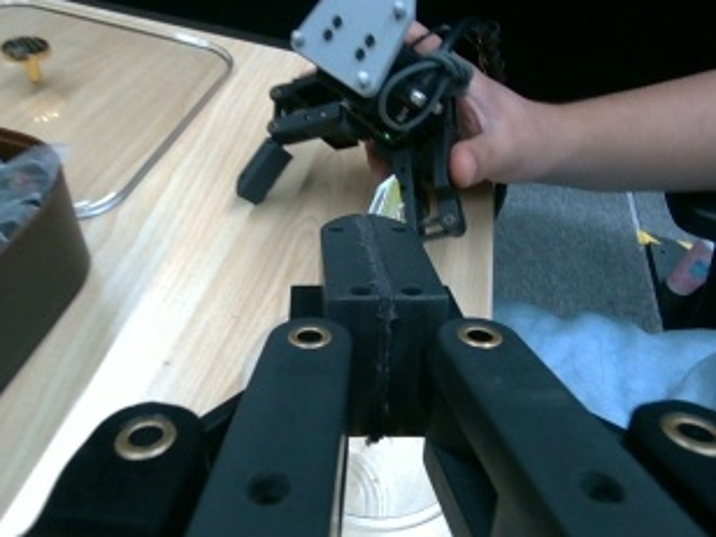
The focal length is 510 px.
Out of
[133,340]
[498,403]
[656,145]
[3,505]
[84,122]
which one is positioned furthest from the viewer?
[84,122]

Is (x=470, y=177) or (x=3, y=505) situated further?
(x=470, y=177)

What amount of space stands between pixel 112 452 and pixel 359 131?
0.849 ft

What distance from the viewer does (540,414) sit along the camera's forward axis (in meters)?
0.06

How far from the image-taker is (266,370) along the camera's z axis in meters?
0.07

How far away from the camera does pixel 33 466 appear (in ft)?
0.66

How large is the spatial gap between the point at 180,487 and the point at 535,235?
1.35 m

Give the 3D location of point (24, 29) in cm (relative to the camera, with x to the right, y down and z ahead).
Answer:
(-29.7, -21.3, 43.0)

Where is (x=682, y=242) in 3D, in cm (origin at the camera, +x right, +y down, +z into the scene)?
(81.7, -6.4, 131.7)

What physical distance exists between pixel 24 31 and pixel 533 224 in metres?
1.19

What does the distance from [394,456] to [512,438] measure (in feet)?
0.60

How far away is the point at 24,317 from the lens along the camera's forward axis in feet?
0.72

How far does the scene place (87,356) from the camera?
0.24 metres

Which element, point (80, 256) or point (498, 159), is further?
point (498, 159)

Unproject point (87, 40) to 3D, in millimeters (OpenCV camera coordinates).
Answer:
(-241, -203, 435)

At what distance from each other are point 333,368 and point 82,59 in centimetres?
45.3

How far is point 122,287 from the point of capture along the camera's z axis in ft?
0.88

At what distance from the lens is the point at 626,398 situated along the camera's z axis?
32.1cm

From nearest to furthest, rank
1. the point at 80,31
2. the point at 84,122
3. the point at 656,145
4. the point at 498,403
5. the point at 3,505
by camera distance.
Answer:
the point at 498,403 < the point at 3,505 < the point at 656,145 < the point at 84,122 < the point at 80,31

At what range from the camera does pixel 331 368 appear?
0.236 ft

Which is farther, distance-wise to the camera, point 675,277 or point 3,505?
point 675,277

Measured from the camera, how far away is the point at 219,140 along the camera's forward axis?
1.204 ft

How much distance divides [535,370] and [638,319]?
49.75 inches
